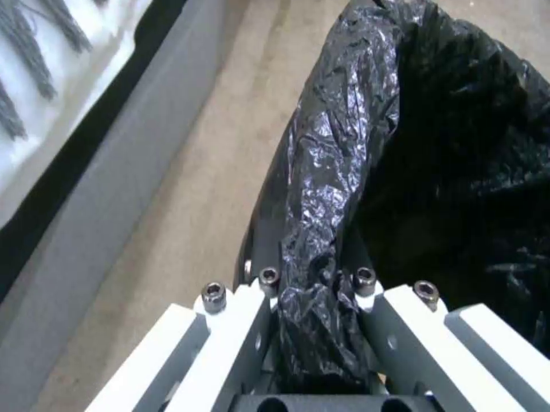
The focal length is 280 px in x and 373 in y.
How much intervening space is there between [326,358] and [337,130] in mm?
64

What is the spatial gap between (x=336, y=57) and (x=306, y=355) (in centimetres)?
9.5

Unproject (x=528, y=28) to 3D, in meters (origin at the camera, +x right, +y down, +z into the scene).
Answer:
(0.865, -0.464, 0.961)

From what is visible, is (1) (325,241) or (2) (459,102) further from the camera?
(2) (459,102)

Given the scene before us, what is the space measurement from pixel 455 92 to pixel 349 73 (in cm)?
9.2

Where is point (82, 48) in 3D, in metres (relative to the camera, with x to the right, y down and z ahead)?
(-0.240, -0.148, 0.342)

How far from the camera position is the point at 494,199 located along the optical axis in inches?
7.52

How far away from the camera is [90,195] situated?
478 mm

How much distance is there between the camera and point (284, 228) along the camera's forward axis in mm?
106

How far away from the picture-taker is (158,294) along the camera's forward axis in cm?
55.2

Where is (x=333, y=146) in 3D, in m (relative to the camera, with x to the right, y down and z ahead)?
(0.022, -0.018, 0.110)

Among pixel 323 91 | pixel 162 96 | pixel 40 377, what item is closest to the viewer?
pixel 323 91

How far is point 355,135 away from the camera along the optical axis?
11.2 centimetres

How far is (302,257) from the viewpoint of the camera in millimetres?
97

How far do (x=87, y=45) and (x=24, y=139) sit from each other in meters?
0.11

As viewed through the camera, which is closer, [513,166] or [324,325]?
[324,325]

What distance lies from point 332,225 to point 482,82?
0.13 metres

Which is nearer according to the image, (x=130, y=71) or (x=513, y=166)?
(x=513, y=166)

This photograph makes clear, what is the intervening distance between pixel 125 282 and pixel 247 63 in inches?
24.68

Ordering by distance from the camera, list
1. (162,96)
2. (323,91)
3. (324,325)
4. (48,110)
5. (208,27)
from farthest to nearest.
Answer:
(208,27) > (162,96) > (48,110) > (323,91) > (324,325)

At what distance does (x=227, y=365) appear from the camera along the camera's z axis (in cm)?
7.2

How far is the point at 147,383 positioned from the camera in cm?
7.0

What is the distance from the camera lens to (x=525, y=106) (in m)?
0.16
